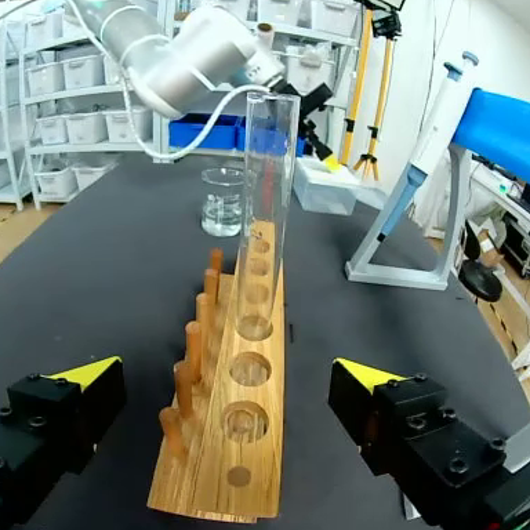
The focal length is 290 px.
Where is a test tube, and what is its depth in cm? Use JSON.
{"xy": [271, 123], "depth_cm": 9.7}
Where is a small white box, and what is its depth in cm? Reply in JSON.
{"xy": [87, 127], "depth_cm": 169.4}
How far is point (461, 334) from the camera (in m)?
0.265
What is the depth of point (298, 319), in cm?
28.9
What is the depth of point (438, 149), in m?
0.211
